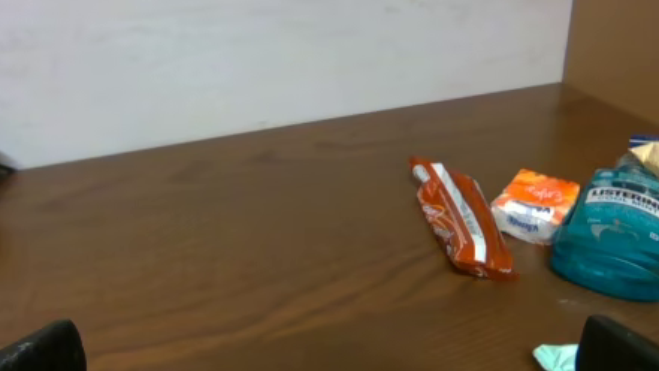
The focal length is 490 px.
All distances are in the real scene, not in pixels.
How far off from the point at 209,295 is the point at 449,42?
0.469 meters

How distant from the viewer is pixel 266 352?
0.316 meters

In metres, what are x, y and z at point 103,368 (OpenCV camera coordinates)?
(-0.146, 0.118, 0.309)

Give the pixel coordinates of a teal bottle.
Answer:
(617, 234)

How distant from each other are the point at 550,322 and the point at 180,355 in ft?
0.815

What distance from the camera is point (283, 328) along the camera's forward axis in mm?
333

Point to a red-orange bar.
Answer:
(461, 217)

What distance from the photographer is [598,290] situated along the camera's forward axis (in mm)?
344

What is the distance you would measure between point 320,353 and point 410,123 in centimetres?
38.6

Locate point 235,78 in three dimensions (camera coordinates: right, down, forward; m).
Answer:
(-0.115, -0.130, 0.591)

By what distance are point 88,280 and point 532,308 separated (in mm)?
339

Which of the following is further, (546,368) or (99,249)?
(99,249)

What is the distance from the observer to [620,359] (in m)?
0.082

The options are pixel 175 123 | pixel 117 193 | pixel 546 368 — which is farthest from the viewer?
pixel 175 123

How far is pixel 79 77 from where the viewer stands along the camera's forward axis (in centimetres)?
53.8

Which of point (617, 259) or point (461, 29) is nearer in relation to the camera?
point (617, 259)

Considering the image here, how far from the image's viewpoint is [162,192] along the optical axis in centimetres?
50.5

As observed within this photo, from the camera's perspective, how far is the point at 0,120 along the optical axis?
1.753 feet

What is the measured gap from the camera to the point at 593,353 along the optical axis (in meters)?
0.089
